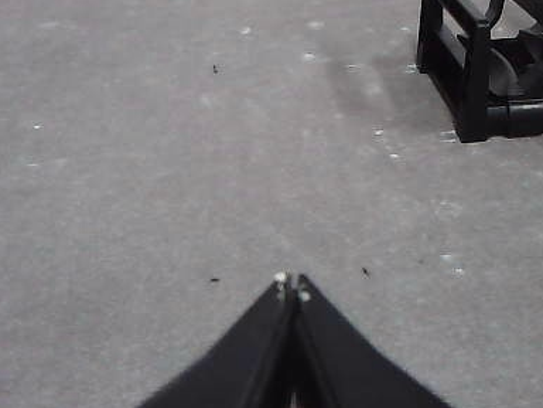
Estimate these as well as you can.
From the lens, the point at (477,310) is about 284 mm away.
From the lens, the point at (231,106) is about 452 mm away.
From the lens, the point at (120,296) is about 305 mm away.
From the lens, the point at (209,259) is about 322 mm away.
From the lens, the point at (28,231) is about 348 mm away.
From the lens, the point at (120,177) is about 386 mm away.
